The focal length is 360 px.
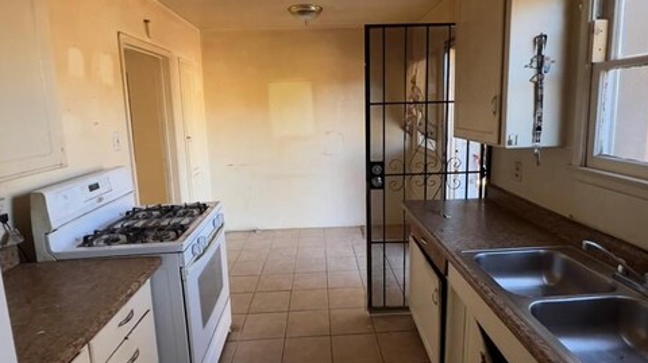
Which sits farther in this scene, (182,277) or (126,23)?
(126,23)

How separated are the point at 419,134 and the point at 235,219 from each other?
245cm

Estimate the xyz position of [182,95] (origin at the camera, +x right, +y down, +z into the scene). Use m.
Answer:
(-1.37, -0.85, 3.47)

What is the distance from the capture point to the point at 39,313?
120 cm

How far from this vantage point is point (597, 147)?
4.76 ft

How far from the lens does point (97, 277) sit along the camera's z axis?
1.46 meters

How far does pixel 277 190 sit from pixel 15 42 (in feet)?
10.5

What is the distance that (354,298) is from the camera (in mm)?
2921

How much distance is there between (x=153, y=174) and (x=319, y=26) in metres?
2.37

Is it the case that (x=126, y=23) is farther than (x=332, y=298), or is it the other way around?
(x=332, y=298)

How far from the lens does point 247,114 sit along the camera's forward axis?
4233 mm

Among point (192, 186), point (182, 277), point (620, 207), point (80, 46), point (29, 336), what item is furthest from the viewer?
point (192, 186)

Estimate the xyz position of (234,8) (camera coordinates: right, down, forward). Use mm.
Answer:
(-818, -1584, 3176)

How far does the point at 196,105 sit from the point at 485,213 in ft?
10.4

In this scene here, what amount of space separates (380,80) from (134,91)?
2599 millimetres

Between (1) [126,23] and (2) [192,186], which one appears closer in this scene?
(1) [126,23]

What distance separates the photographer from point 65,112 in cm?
190

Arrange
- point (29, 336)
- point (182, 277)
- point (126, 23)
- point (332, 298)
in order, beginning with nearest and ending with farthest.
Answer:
1. point (29, 336)
2. point (182, 277)
3. point (126, 23)
4. point (332, 298)

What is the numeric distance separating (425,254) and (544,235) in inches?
22.9

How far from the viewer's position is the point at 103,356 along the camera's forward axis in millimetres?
1237

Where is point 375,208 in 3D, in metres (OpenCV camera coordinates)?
(0.66, 0.33, 4.53)

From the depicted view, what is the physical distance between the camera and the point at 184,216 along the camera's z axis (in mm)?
2099

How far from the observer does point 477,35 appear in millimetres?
1747
